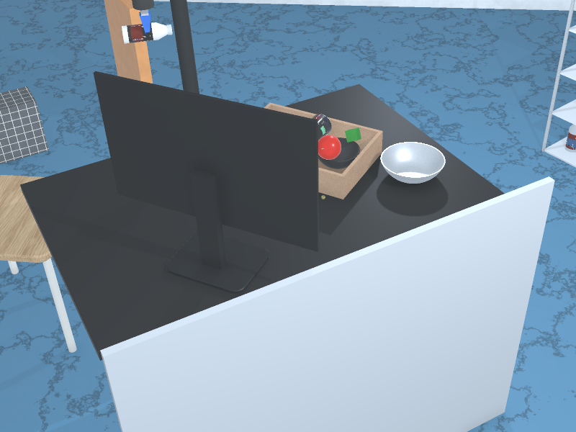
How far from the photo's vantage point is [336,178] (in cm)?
209.4

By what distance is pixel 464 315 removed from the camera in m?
2.077

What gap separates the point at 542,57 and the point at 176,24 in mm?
3012

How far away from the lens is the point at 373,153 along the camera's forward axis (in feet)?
7.343

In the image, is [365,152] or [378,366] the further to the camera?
[365,152]

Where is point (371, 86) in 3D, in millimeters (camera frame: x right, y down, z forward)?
(455, -711, 4255)

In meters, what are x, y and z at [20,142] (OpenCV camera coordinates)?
(-1.286, -0.351, 3.739)

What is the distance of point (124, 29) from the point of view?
2287mm

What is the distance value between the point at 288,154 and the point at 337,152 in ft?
1.827

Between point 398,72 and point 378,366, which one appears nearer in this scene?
point 378,366

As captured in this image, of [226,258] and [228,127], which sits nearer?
[228,127]

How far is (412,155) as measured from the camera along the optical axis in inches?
88.50

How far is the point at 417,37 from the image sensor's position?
4.717 meters

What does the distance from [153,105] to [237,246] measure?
43.9 cm

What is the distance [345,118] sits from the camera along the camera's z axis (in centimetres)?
246.6

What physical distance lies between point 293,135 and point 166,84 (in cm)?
289.3

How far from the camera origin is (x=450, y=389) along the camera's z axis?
225.4 centimetres
